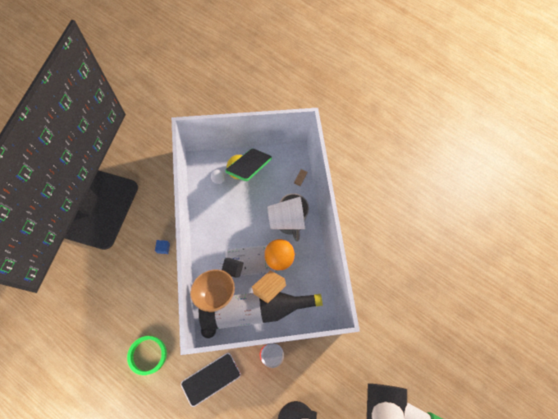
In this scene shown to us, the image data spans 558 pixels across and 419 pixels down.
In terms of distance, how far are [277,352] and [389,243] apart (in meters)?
0.472

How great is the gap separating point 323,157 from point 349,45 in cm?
59.3

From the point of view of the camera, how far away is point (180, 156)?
3.324 ft

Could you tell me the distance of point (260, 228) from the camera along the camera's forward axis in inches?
42.44

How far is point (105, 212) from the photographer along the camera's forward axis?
3.464 ft

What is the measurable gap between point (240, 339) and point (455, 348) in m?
0.584

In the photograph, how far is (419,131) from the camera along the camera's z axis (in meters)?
1.237

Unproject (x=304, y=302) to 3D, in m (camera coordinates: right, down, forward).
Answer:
(0.061, 0.228, 0.901)

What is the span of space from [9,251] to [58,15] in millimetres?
963

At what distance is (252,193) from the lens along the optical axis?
1.115 meters

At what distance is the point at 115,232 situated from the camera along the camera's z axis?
1.038 metres

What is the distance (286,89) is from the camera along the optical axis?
125.9cm

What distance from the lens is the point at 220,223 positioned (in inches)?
42.32

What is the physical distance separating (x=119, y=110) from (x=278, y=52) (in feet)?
1.939

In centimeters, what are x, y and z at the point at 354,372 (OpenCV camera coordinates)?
(19.7, 42.7, 96.1)

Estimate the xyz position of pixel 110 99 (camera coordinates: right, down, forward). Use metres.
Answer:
(-0.440, -0.286, 0.971)

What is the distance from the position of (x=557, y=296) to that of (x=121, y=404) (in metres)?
1.232

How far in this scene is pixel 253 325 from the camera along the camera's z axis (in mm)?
982
